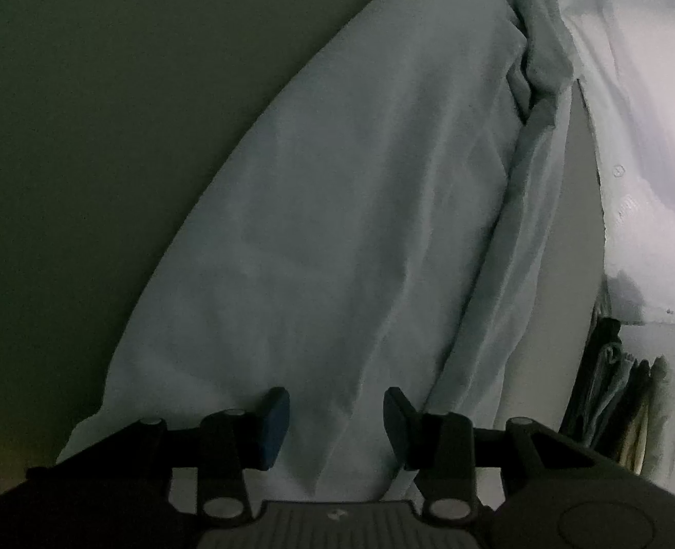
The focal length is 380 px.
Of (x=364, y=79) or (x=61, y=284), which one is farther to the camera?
(x=364, y=79)

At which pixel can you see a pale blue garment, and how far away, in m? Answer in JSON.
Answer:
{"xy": [337, 240], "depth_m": 0.140}

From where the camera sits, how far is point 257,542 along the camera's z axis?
0.047m

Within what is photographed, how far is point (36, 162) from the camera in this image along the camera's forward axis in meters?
0.069

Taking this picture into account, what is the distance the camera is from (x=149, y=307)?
102 millimetres

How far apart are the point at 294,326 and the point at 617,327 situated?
809 mm

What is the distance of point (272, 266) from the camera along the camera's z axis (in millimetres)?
124

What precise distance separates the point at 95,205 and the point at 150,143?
0.92 inches

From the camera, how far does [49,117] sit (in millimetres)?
69

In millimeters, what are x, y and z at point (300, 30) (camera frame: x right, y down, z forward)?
(-13, -93, 122)

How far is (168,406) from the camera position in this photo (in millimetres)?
100

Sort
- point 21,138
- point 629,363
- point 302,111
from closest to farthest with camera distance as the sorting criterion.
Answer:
point 21,138, point 302,111, point 629,363

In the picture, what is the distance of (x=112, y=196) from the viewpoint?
0.087 m

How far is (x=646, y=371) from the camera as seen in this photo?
56.9 centimetres

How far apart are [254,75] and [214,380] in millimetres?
101

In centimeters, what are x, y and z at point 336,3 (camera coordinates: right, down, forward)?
(0.0, -11.6, 13.2)

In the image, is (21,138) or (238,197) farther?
(238,197)

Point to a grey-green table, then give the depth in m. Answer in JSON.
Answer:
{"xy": [79, 127], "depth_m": 0.077}

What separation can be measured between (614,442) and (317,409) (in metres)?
0.770
